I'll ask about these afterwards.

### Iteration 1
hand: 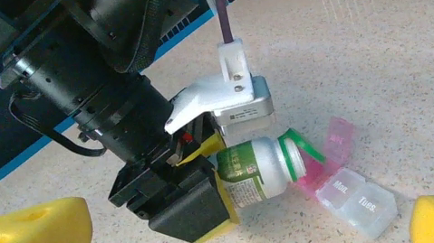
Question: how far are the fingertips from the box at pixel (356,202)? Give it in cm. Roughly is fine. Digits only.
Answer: 23


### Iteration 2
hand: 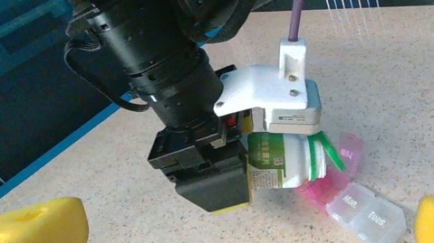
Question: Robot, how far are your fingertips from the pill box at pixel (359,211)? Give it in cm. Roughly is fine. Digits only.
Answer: 24


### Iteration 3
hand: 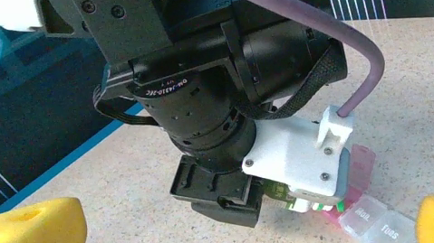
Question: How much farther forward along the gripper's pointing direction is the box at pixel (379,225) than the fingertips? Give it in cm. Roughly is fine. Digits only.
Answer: 15


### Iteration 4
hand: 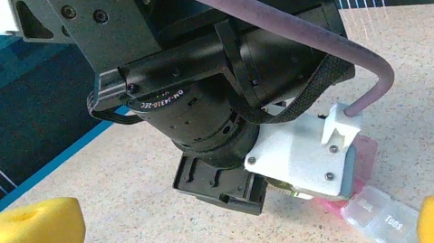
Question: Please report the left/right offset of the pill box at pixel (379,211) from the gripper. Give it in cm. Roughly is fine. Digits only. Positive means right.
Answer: 11


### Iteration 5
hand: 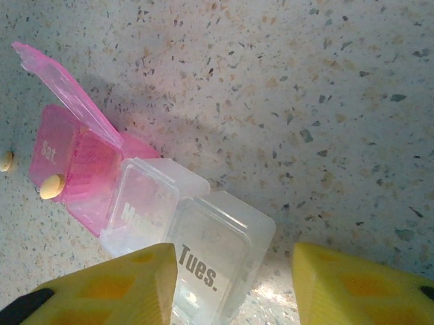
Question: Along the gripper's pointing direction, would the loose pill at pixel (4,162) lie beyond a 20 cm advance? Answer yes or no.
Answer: No


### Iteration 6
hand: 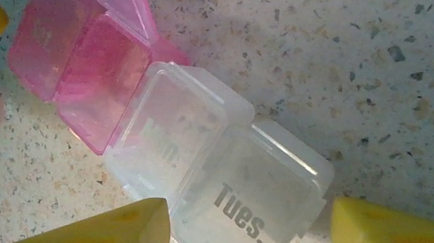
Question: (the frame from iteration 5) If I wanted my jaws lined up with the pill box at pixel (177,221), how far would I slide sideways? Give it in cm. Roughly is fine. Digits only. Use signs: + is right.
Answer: -2

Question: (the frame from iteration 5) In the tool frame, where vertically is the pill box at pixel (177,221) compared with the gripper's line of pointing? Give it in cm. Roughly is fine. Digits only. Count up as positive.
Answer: 1

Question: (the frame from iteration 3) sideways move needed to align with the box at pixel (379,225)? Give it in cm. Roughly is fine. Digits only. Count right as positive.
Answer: 11

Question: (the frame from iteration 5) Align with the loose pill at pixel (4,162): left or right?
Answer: left

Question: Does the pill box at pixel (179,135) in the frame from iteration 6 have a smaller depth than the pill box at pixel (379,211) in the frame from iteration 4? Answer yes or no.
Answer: Yes

